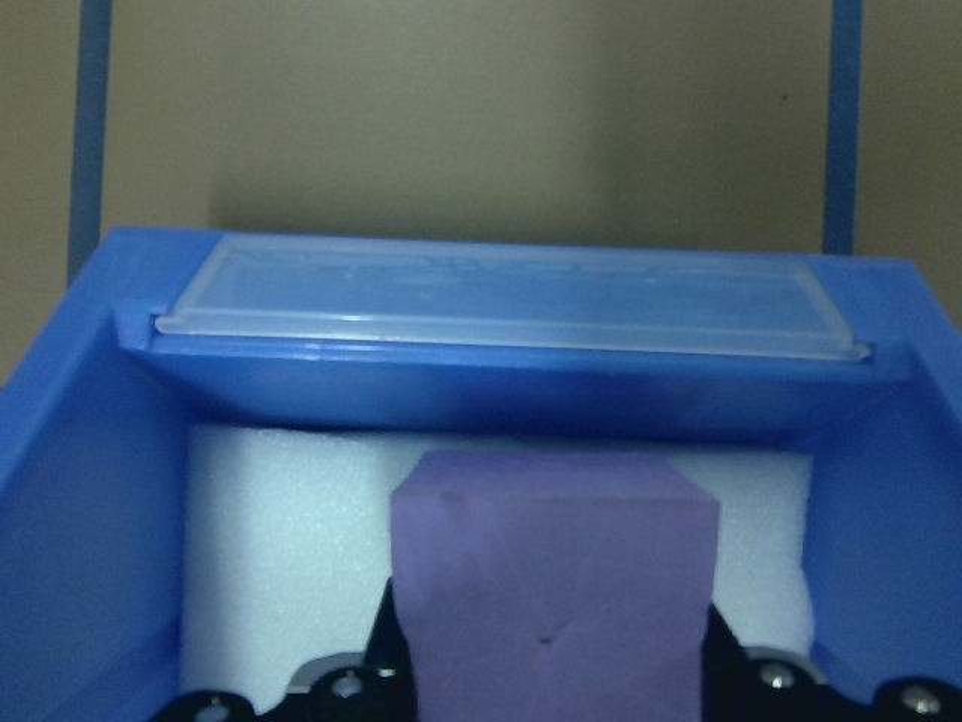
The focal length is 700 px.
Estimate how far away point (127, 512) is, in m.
0.164
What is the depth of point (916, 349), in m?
0.154
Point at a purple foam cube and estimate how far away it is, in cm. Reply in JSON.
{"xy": [556, 572], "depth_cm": 12.3}
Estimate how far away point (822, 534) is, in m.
0.187
